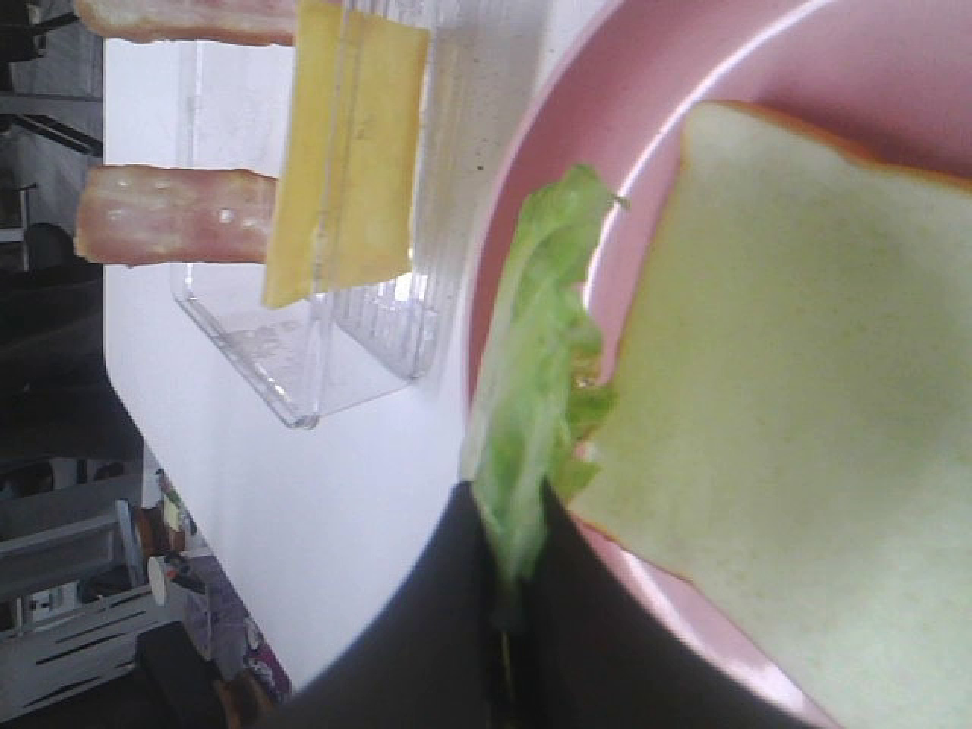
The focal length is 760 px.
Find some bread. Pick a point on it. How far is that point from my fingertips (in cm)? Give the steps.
Where the fingertips would meet: at (486, 534), depth ≈ 12.0 cm
Bread: at (792, 395), depth ≈ 14.4 cm
Forward = object depth − fingertip depth = 14.4 − 12.0 = 2.4 cm
Right of the fingertips ≈ 5.8 cm
Down from the fingertips ≈ -2.0 cm
Total distance = √(forward² + right² + down²) = √(2.4² + 5.8² + (-2.0)²) = 6.6 cm
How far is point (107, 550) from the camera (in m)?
1.42
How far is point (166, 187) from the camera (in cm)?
32.2
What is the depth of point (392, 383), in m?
0.30
